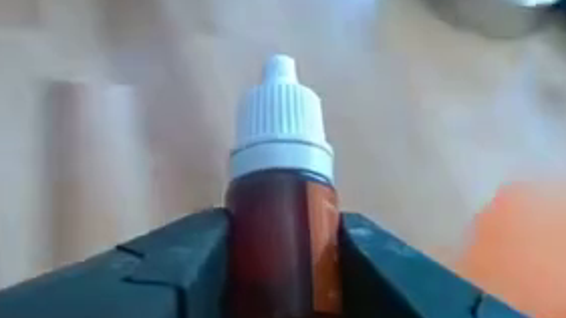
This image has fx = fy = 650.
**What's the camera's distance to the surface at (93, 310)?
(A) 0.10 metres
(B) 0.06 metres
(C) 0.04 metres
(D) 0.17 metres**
B

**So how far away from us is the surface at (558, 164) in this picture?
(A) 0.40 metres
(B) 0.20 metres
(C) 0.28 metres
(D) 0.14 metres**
A

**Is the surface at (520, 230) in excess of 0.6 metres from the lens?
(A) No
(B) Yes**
A

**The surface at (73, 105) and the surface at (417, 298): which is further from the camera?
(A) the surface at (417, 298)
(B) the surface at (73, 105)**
B

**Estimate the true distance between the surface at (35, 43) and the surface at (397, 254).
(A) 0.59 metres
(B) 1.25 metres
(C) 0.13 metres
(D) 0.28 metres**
D

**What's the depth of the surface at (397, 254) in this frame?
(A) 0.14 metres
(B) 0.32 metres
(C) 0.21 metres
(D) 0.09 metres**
D

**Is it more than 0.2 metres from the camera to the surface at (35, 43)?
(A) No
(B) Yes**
B

